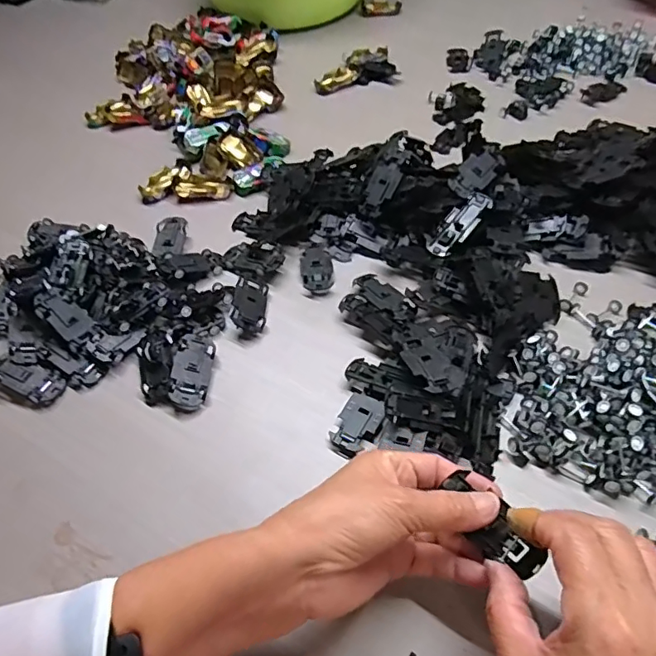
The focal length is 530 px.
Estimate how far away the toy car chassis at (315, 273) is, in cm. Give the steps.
Edge pixels: (317, 246), (317, 295)
True span ≈ 4.6 cm
Span in the image = 295 − 246 = 49 px
Distance = focal length × true span ÷ span in the image = 530 × 4.6 ÷ 49 = 49.8 cm
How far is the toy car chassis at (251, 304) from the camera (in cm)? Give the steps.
Edge pixels: (250, 280), (245, 337)
True span ≈ 5.1 cm
Span in the image = √((250 − 245)² + (337 − 280)²) = 57 px
Distance = focal length × true span ÷ span in the image = 530 × 5.1 ÷ 57 = 47.4 cm
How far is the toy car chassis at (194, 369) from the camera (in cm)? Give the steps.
Edge pixels: (198, 336), (184, 412)
True span ≈ 6.3 cm
Span in the image = √((198 − 184)² + (412 − 336)²) = 77 px
Distance = focal length × true span ÷ span in the image = 530 × 6.3 ÷ 77 = 43.4 cm
